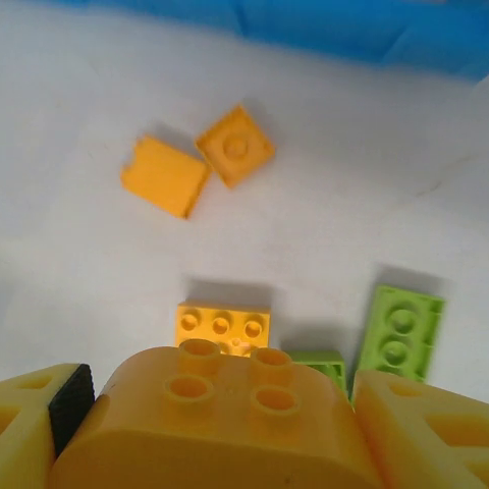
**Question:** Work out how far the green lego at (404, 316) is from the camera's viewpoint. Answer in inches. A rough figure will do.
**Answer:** ~8 in

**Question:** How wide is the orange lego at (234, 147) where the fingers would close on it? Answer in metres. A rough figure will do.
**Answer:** ~0.03 m

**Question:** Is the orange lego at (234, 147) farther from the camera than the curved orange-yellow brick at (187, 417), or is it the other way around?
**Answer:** The orange lego

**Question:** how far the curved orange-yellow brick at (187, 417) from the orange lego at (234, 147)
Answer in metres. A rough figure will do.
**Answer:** ~0.16 m

